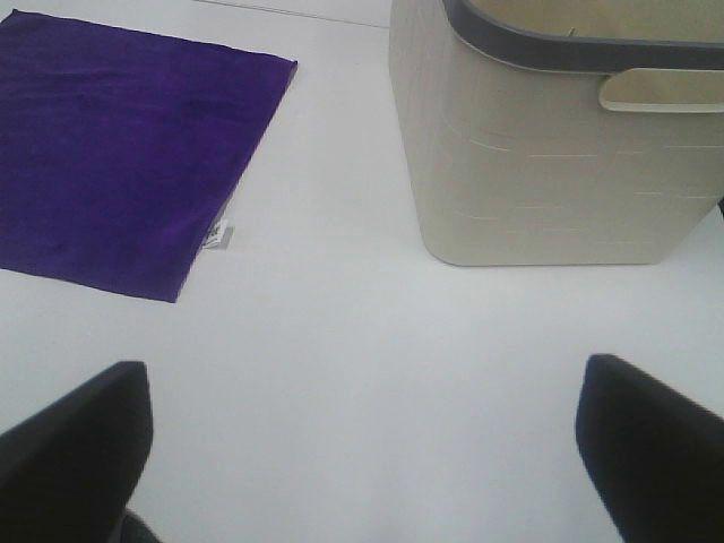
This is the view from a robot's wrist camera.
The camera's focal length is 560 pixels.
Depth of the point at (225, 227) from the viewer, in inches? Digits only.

18.8

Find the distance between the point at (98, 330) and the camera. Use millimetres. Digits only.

408

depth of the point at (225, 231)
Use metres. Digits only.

0.475

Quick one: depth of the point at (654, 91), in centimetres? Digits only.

34.0

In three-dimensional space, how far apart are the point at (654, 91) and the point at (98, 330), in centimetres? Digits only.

39.9

